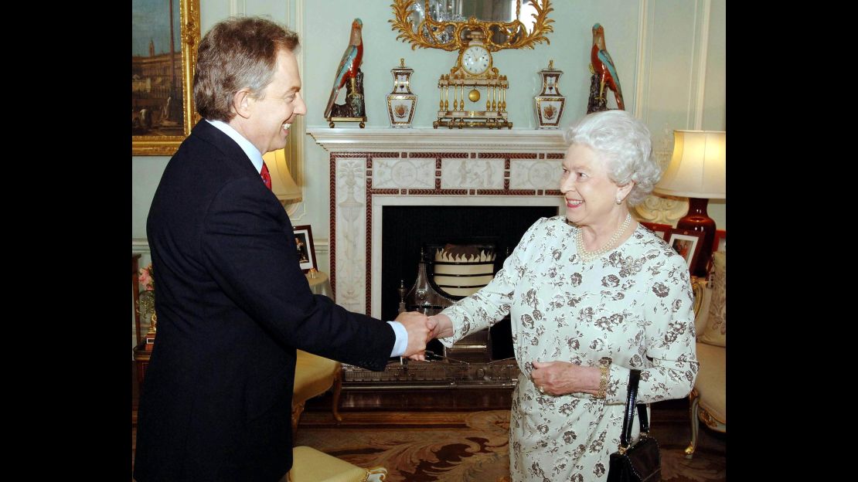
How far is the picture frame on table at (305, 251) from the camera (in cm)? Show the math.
Opposite edges: (301, 225), (310, 271)
Physical span: about 31.7 cm
Apparent span = sqrt((310 - 301)^2 + (271 - 225)^2) = 47 px
Focal length: about 730 px
Depth = focal length * physical span / apparent span = 730 * 31.7 / 47 = 492.4 cm
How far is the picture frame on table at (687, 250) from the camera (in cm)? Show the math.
Opposite edges: (703, 233), (691, 273)
Physical span: about 25.8 cm
Apparent span = sqrt((703 - 691)^2 + (273 - 233)^2) = 42 px
Depth = focal length * physical span / apparent span = 730 * 25.8 / 42 = 448.4 cm
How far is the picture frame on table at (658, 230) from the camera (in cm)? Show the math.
Opposite edges: (640, 223), (671, 232)
Physical span: about 21.2 cm
Apparent span = sqrt((671 - 640)^2 + (232 - 223)^2) = 32 px
Depth = focal length * physical span / apparent span = 730 * 21.2 / 32 = 483.6 cm
